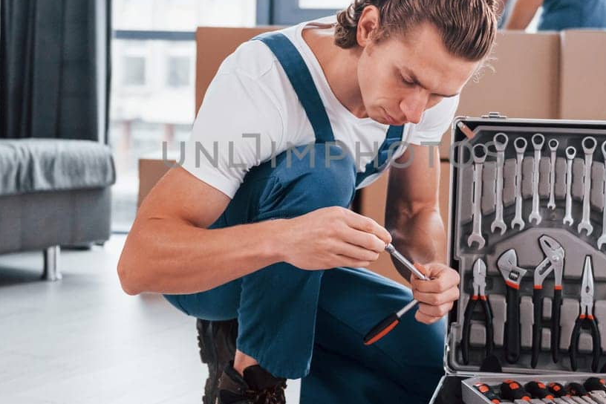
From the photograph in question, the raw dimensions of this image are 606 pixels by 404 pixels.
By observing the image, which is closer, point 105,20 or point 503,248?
point 503,248

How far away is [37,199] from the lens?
322 cm

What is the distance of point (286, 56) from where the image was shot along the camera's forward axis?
1.40m

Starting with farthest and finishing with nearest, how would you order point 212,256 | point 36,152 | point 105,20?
point 105,20
point 36,152
point 212,256

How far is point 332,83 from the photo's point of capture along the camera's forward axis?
56.2 inches

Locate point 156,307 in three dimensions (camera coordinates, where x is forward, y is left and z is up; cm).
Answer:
(285, 41, -29)

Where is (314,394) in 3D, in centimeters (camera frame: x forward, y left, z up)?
(169, -2, -32)

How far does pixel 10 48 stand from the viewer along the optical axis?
4.25 meters

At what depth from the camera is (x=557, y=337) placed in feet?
5.12

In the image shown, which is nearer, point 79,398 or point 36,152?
point 79,398

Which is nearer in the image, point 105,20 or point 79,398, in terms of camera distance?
point 79,398

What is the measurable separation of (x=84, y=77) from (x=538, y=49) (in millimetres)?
2020

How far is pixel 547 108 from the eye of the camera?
291 cm

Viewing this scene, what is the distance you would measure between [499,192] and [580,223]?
0.13 meters

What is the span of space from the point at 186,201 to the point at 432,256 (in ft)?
1.54

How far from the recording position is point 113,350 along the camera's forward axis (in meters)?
2.33

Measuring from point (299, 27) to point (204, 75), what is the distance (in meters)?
1.54

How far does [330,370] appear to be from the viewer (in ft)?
5.48

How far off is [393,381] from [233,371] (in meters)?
0.27

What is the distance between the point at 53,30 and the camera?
4.19 m

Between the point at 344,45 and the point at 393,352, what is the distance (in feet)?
1.68

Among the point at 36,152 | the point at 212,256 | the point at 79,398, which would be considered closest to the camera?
the point at 212,256

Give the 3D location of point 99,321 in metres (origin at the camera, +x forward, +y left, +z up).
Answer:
(2.65, 0.52, -0.31)
